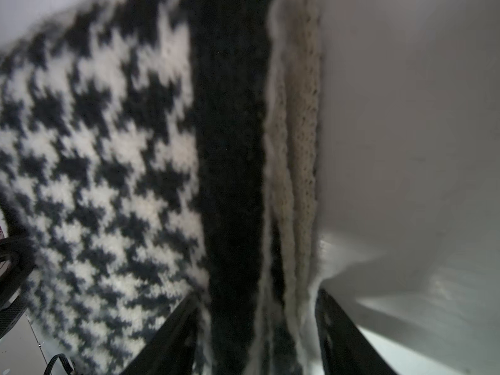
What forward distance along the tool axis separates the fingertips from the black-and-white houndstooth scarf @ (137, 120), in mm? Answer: 9
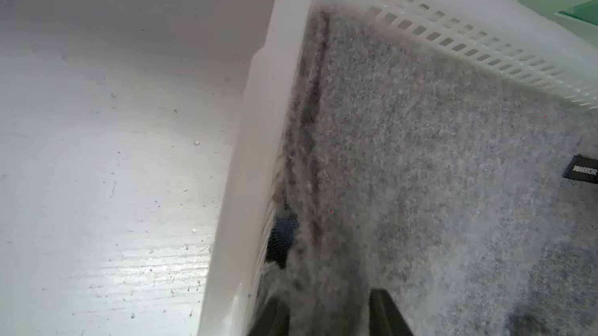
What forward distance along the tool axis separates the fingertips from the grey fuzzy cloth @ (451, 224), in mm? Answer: 43
